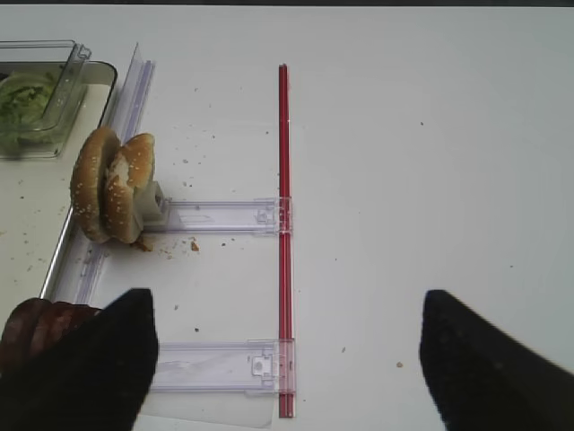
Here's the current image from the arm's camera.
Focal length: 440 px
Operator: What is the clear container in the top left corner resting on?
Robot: A metal-edged tray
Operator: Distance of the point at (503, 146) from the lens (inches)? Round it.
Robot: 19
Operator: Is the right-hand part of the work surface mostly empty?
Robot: Yes, it is mostly bare
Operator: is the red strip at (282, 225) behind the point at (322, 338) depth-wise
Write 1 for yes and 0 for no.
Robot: 1
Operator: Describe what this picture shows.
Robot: A white work surface holds a bun standing on edge, clear plastic strips, a long red strip, a container of chopped greens and some dark reddish-brown round items, with two blurry dark gripper fingers at the bottom.
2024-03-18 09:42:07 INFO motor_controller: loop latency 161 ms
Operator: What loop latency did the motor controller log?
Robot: 161 ms
